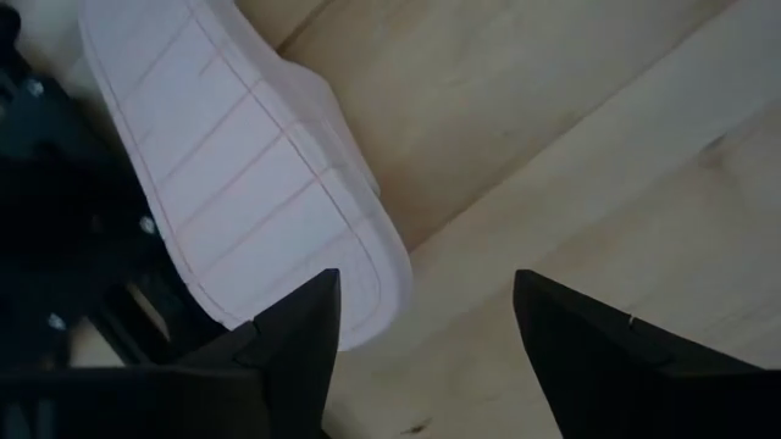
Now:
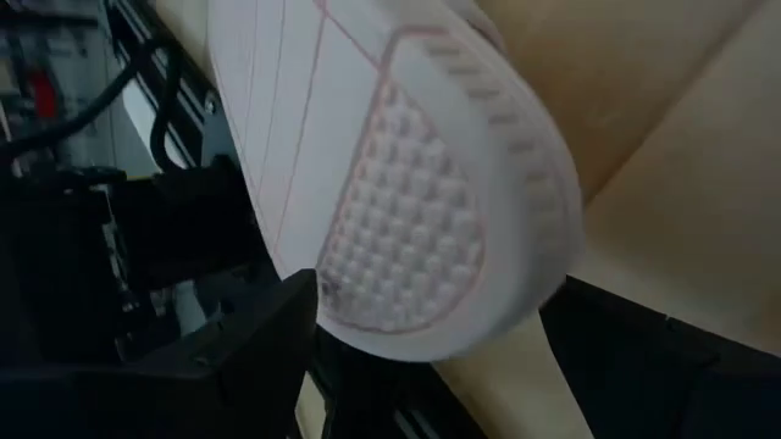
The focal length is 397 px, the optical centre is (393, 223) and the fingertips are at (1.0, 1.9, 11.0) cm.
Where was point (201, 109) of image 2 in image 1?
[13, 87]
